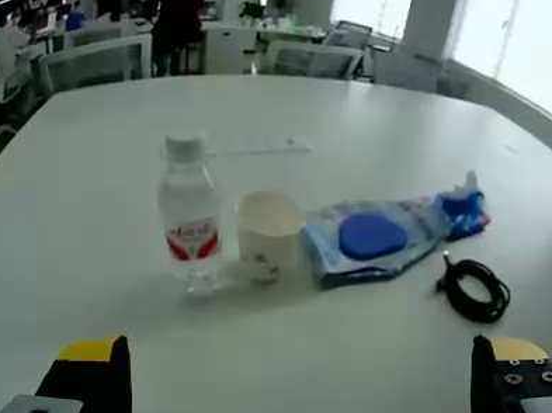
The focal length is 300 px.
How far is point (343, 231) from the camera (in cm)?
37.7
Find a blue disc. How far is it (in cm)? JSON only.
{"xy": [367, 235], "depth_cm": 38.0}
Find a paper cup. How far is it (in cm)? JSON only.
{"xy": [270, 221], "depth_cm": 29.6}
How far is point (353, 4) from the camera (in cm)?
345.6
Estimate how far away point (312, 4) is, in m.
4.179
